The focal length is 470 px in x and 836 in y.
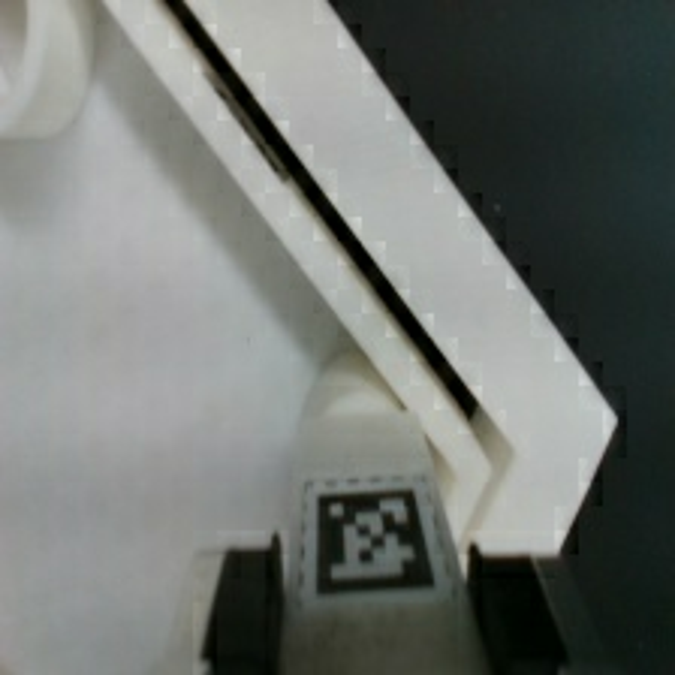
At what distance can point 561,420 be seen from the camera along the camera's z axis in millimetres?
125

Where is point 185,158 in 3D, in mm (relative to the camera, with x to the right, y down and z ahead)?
(-46, -29, 139)

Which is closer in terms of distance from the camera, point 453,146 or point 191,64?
point 191,64

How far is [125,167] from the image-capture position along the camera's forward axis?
13.9cm

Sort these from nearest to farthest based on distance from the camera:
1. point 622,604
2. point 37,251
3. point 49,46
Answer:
1. point 49,46
2. point 37,251
3. point 622,604

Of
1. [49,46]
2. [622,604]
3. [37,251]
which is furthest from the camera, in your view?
[622,604]

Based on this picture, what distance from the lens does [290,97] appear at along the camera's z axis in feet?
0.374

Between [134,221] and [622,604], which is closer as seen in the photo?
[134,221]

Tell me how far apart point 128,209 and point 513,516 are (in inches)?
4.70

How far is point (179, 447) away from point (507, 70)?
0.119 metres

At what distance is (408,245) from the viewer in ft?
0.389

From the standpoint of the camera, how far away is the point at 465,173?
0.145 metres

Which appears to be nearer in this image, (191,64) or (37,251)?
(191,64)

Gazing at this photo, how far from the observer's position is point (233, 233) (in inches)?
5.58

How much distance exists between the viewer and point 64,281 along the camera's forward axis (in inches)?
5.58

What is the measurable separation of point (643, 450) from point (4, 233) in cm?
20.2

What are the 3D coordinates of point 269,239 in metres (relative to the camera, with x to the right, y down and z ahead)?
(-0.022, -0.016, 0.142)

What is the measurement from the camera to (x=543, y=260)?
5.87 inches

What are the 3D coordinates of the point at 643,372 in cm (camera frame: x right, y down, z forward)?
(9.7, 0.7, 15.4)

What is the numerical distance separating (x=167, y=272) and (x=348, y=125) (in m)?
0.063

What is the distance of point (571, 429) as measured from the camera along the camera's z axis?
0.412ft

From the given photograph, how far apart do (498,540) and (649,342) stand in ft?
0.226

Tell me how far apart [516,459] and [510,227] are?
0.143 feet
